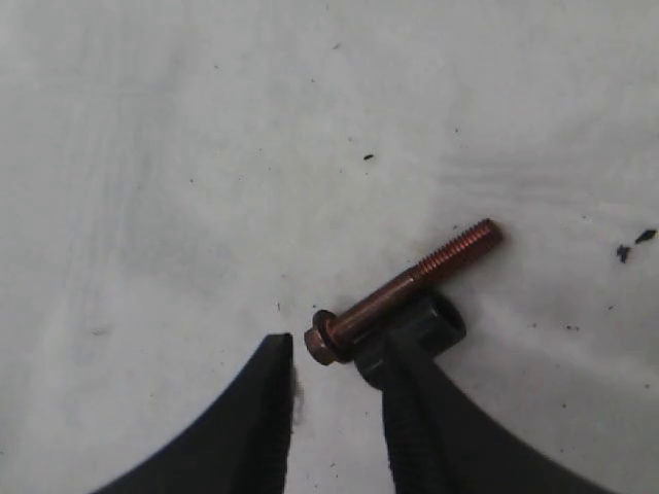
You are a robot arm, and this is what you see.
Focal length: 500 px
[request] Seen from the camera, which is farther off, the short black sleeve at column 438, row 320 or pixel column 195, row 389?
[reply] Pixel column 195, row 389 is more distant.
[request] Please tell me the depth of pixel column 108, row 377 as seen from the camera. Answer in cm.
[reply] Estimated at 22.9 cm.
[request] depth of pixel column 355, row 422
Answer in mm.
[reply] It's roughly 178 mm from the lens.
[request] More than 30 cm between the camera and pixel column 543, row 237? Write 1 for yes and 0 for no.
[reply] 0
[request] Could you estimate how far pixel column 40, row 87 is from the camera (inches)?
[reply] Approximately 9.7 in.
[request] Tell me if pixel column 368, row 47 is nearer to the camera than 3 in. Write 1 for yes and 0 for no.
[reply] 0
